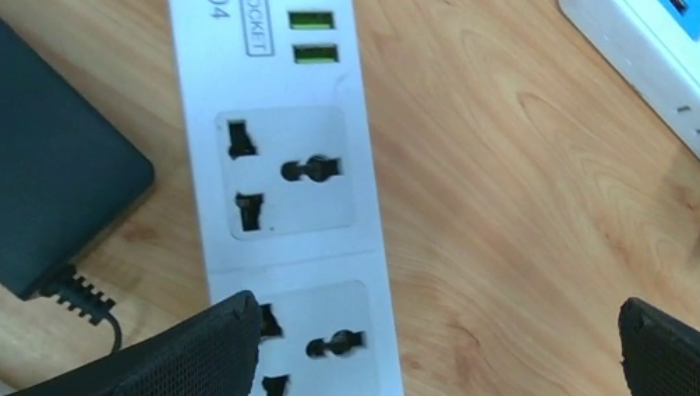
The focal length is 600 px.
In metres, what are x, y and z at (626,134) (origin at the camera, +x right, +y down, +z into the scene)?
(0.113, -0.026, 0.234)

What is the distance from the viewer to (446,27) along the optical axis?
0.217m

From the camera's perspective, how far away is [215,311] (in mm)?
137

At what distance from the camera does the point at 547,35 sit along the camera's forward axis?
228 mm

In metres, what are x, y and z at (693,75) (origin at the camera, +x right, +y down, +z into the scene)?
(0.127, -0.046, 0.209)

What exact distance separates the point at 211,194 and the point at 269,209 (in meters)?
0.015

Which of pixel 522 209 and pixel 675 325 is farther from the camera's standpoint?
pixel 522 209

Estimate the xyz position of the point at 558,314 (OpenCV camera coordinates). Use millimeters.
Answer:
(80, 45, 221)

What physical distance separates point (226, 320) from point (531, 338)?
0.129m

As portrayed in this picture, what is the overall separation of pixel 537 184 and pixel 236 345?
5.24 inches

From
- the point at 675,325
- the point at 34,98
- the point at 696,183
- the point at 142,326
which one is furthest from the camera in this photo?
the point at 696,183

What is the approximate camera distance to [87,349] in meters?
0.182

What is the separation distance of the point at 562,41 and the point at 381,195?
97 millimetres

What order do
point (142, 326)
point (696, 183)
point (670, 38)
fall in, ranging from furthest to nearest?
point (696, 183) > point (670, 38) > point (142, 326)

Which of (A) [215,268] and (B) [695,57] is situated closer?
(A) [215,268]

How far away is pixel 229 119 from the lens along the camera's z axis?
6.53 inches

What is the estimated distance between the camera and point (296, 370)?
16.5 cm

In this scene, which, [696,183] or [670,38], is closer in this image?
[670,38]

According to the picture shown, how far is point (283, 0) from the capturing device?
0.172 metres

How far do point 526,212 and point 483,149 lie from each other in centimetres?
2.9

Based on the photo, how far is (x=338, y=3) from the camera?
0.576 ft

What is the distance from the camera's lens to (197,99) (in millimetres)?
165

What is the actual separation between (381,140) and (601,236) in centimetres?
9.7
